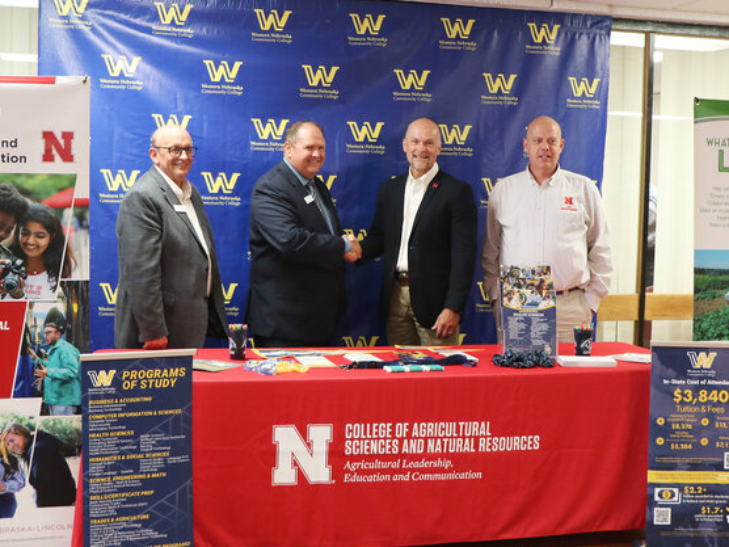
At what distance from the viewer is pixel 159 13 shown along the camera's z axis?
4759mm

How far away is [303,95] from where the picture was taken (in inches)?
196

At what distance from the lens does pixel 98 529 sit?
2829 mm

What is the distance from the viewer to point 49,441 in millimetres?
3369

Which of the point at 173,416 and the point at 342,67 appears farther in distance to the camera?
the point at 342,67

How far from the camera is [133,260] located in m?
3.73

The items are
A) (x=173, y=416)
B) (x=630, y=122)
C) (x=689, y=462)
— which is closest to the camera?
(x=173, y=416)

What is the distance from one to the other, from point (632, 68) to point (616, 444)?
10.0ft

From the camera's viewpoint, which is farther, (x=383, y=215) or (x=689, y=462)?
(x=383, y=215)

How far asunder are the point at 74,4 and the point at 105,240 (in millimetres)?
1363

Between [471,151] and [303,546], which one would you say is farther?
[471,151]

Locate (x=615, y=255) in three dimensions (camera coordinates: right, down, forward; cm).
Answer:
(175, -13, 563)

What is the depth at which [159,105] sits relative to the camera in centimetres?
478

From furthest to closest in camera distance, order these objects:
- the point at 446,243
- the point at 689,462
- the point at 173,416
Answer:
the point at 446,243 → the point at 689,462 → the point at 173,416

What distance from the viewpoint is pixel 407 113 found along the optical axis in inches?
202

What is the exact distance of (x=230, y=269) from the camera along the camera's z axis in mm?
4975

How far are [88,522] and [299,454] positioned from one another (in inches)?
32.5

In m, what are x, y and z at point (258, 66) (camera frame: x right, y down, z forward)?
(-0.64, -1.26, 4.91)

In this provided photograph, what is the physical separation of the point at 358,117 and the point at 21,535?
9.91 feet

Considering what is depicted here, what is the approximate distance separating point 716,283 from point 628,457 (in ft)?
3.31

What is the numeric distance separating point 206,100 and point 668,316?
11.3ft

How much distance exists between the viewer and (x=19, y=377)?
3.35 metres

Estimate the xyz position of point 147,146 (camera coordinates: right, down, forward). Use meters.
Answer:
(-1.29, -0.76, 4.80)
